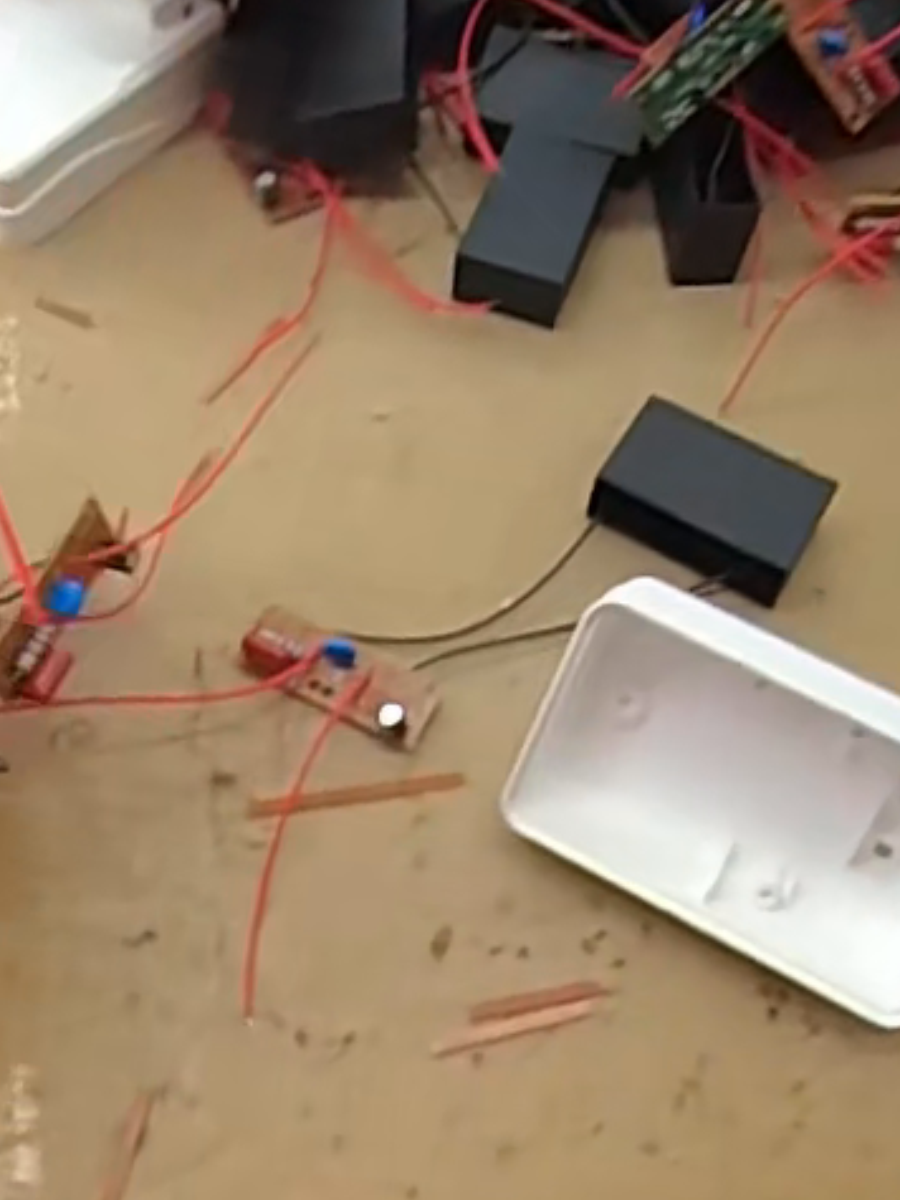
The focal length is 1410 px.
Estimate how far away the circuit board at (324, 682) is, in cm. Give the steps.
Endpoints: (244, 632), (430, 723)
Physical span ≈ 4.5 cm
Span in the image = √((430 − 244)² + (723 − 632)²) = 207 px
Depth = focal length × physical span ÷ span in the image = 1410 × 4.5 ÷ 207 = 30.7 cm
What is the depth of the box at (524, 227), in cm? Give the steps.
Endpoints: (564, 138), (497, 312)
Physical span ≈ 4.8 cm
Span in the image = √((564 − 497)² + (312 − 138)²) = 186 px
Depth = focal length × physical span ÷ span in the image = 1410 × 4.8 ÷ 186 = 36.4 cm
